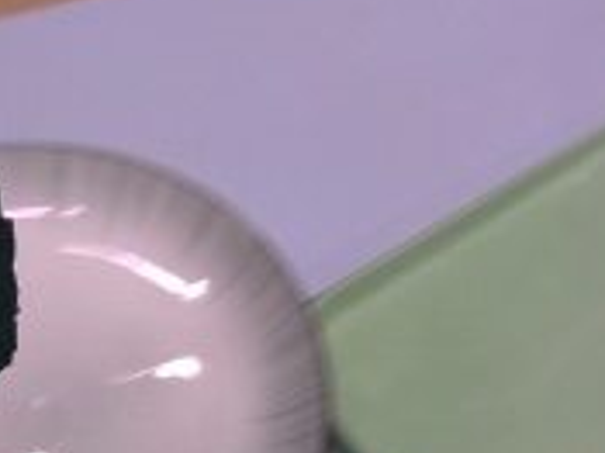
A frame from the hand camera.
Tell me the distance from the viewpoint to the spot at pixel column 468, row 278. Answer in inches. 12.5 in, roughly.
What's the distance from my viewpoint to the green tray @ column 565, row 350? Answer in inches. That's 12.0 in.
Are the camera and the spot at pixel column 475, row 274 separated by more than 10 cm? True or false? true
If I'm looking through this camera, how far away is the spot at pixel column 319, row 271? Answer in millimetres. Estimated at 304 mm.
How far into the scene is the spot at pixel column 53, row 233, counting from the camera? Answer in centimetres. 28.2 cm or so.
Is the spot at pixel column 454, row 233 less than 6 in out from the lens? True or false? false
